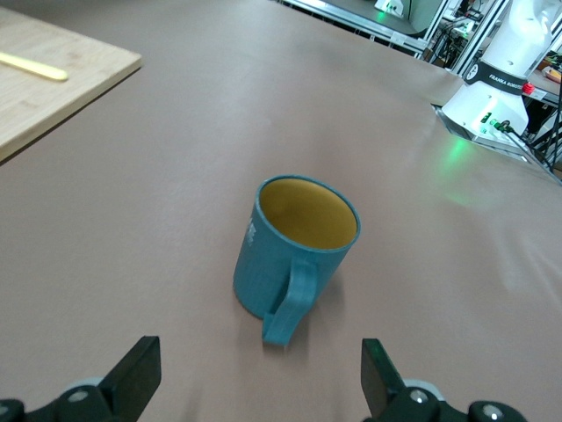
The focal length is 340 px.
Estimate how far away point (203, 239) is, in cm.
32.2
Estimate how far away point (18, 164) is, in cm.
32.1
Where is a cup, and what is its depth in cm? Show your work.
Position in the image: (303, 226)
Edges: (245, 307), (326, 185)
Size in pixels = sqrt((326 - 245)^2 + (307 - 185)^2) = 146 px
True size ≈ 11.8 cm
Depth = focal length * true size / size in pixels = 340 * 11.8 / 146 = 27.5 cm
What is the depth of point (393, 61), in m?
1.197
